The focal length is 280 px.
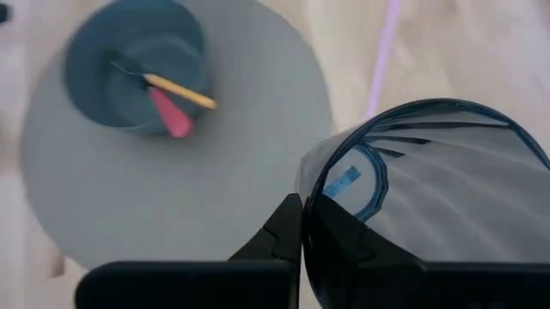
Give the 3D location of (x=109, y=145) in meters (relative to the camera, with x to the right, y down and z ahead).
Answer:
(-0.204, -0.014, 0.339)

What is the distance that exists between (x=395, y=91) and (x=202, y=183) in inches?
10.04

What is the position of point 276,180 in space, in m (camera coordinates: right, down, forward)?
(0.000, 0.027, 0.317)

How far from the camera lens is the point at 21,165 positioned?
0.340 m

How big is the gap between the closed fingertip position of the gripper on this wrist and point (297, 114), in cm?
23.6

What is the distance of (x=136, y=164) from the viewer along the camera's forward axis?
0.331 metres

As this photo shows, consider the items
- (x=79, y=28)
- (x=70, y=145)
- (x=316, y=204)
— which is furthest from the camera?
(x=70, y=145)

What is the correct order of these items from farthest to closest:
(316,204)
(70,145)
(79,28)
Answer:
1. (70,145)
2. (79,28)
3. (316,204)

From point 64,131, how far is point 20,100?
8.5 centimetres

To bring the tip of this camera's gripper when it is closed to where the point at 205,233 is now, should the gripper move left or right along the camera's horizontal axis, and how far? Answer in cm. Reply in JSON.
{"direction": "left", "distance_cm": 8.8}

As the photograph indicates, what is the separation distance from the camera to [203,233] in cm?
30.7

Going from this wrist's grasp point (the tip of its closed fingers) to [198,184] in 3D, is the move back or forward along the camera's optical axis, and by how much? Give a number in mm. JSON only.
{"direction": "forward", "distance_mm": 212}

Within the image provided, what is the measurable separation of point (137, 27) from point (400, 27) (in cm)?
33.4

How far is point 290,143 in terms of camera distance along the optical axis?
12.84 inches

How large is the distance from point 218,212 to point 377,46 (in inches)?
11.12

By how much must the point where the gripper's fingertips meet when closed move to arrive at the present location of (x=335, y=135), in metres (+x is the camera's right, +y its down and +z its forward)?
(0.059, -0.043, 0.214)

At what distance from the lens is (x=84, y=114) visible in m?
0.290

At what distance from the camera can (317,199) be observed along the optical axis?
0.096 metres

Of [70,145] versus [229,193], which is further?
[70,145]

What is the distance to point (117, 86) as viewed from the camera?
352 millimetres

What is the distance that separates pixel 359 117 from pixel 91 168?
0.328m

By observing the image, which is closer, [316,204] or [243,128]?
[316,204]

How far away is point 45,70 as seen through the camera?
371 millimetres

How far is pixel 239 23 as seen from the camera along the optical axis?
1.215 feet

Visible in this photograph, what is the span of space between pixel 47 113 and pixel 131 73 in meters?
0.119

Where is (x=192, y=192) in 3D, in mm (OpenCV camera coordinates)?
(-96, 42, 319)

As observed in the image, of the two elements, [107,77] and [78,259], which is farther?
[107,77]
